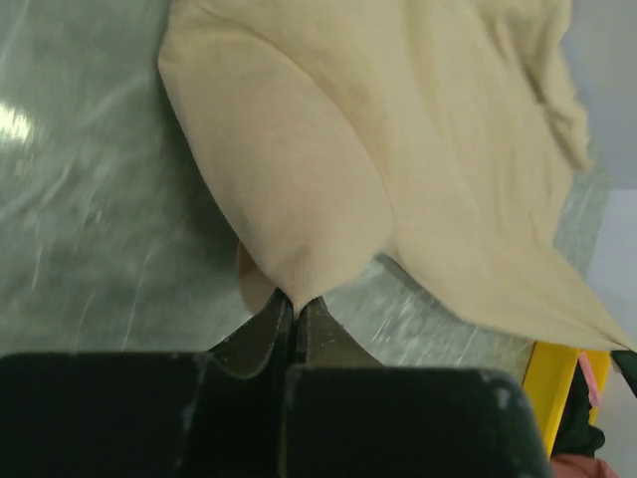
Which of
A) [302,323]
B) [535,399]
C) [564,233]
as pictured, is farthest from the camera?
[564,233]

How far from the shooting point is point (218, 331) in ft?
0.792

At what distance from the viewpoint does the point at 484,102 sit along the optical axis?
0.391 meters

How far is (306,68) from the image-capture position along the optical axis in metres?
0.234

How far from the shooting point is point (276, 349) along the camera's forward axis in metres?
0.082

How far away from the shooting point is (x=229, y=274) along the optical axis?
241 millimetres

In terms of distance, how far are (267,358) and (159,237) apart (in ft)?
0.512

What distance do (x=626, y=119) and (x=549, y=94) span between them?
0.260m

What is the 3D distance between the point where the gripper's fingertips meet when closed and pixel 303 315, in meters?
0.043

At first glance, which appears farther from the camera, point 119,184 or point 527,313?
point 527,313

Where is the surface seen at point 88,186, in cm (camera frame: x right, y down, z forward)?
(-10.9, -2.6, 18.4)

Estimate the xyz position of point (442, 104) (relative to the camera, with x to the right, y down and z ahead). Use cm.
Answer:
(11.1, -12.2, 34.3)

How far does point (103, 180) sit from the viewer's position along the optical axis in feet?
0.618

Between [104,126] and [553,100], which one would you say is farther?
[553,100]

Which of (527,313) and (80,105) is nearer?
(80,105)

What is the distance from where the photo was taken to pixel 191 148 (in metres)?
0.196

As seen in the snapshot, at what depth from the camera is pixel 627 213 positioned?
79.4 centimetres

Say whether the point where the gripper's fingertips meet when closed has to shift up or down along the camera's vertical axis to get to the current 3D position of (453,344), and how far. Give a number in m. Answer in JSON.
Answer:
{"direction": "down", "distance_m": 0.099}

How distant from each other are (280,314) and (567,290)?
18.51 inches

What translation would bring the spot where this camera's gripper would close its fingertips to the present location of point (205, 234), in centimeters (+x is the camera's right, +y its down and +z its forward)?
(-5.9, -2.2, 7.8)

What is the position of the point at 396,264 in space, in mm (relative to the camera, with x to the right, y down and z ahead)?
(71, 20, 350)

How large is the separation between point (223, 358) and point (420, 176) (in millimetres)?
279

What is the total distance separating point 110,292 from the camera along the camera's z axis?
19.8cm

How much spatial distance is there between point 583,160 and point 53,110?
26.68 inches

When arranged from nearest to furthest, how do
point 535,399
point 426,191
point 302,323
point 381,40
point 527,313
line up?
point 302,323 < point 381,40 < point 426,191 < point 527,313 < point 535,399

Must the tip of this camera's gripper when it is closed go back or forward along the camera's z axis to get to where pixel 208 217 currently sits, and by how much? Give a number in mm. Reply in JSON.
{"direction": "forward", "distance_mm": 78}
